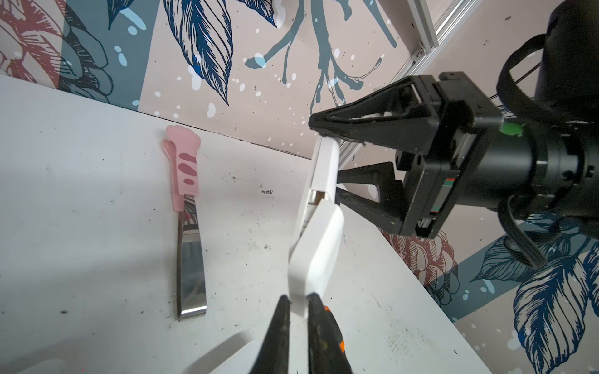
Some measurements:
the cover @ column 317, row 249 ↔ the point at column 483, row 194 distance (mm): 123
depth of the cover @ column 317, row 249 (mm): 87
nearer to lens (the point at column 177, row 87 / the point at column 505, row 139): point at column 505, row 139
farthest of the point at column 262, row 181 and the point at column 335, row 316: point at column 262, row 181
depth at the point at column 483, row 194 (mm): 135
